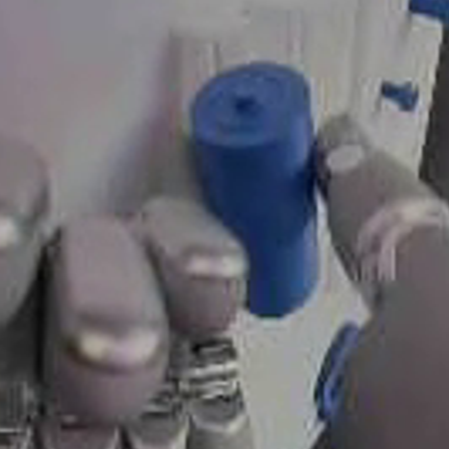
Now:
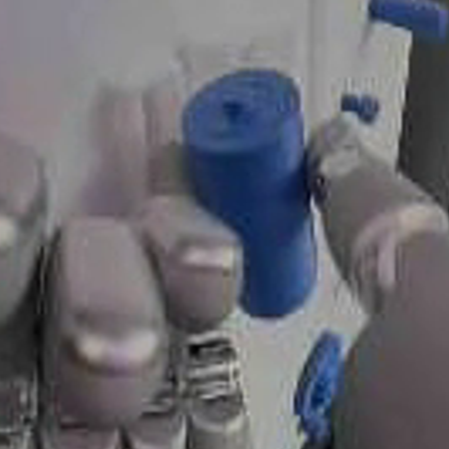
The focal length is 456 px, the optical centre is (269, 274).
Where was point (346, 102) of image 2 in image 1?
[385, 88]
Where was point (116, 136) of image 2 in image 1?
[175, 85]
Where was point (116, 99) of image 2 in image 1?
[171, 47]
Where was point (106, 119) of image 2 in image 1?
[167, 66]
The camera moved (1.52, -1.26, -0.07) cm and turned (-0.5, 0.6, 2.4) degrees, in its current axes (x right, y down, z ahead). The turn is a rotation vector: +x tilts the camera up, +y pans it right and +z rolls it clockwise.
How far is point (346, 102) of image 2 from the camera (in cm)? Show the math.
In image 1: (385, 88)
Lens distortion: too large to triangulate
Estimated depth: about 24.5 cm
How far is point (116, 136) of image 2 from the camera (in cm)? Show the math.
In image 1: (175, 85)
Lens distortion: too large to triangulate
Estimated depth: about 13.6 cm
